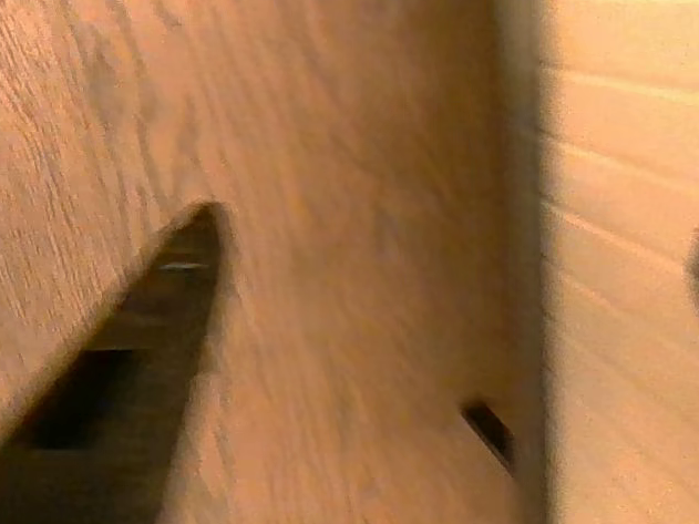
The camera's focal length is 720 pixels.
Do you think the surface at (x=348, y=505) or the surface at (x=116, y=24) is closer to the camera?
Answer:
The surface at (x=116, y=24).
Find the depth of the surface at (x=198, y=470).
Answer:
52.5 centimetres.
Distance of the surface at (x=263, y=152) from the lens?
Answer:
46.1 centimetres.
